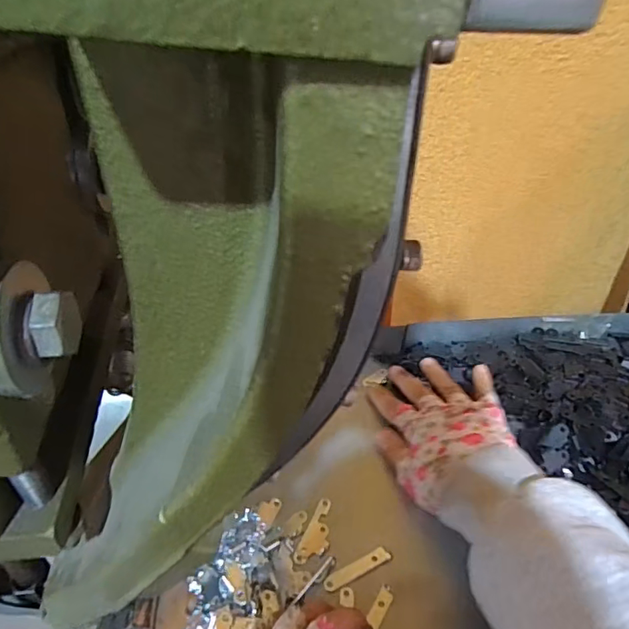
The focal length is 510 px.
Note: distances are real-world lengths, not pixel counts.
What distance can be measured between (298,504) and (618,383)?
1.032 feet

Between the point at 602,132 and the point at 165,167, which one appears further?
the point at 602,132

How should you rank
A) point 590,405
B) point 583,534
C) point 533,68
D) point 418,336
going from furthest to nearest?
point 533,68 > point 418,336 > point 590,405 > point 583,534

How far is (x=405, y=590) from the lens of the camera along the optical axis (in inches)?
13.78

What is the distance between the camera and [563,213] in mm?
1322

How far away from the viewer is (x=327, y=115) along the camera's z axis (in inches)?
2.70

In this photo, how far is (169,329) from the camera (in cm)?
12.8

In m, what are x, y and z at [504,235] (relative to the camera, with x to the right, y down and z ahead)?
(0.504, -0.209, 1.343)

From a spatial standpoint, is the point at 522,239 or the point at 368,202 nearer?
the point at 368,202

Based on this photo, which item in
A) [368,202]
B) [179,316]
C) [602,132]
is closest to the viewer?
[368,202]

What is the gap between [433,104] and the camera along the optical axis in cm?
103.7

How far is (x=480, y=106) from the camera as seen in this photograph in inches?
42.58

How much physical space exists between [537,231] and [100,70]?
142.4cm

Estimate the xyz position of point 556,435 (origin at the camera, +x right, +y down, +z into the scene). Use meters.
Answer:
(0.202, 0.101, 0.423)

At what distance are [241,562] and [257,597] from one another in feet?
0.087

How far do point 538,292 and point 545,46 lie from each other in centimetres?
70.0

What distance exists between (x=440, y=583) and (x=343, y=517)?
8.1cm

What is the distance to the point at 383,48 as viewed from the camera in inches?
2.39

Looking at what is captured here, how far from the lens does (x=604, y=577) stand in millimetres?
259

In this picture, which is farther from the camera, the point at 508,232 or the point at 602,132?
the point at 508,232

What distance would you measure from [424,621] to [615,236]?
133.9cm

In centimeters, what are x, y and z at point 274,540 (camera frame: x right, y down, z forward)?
(-3.0, 16.6, 37.4)

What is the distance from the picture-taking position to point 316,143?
71 millimetres
